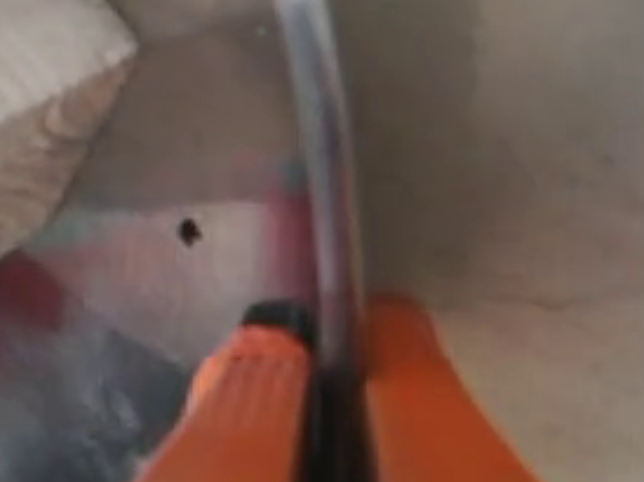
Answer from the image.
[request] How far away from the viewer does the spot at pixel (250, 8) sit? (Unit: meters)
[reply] Estimated at 0.12m.
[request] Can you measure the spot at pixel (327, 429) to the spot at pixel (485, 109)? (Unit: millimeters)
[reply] Around 43mm, point to point.
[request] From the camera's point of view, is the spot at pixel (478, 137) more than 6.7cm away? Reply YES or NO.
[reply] YES
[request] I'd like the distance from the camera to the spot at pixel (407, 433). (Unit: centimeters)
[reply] Somewhere near 9cm.
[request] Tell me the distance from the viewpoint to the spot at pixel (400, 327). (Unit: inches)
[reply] Looks like 4in.
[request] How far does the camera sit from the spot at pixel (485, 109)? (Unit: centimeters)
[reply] Roughly 13cm.
